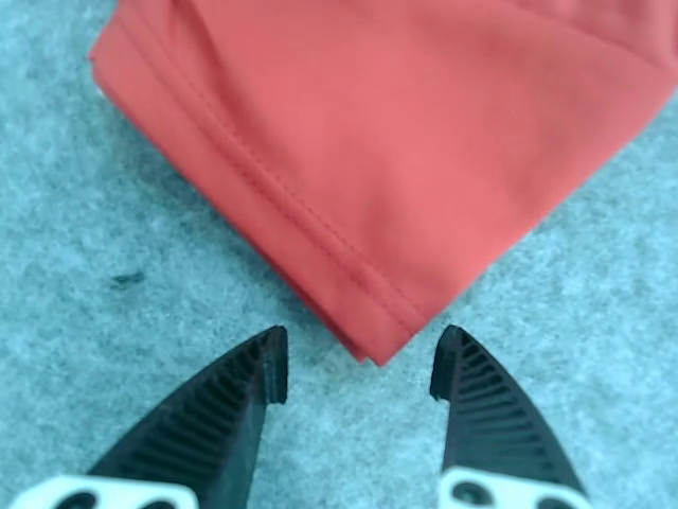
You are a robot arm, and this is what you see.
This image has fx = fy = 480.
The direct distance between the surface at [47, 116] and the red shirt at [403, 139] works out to 98 mm.
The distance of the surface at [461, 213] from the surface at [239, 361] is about 64 mm.
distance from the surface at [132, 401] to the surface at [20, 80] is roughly 94 mm
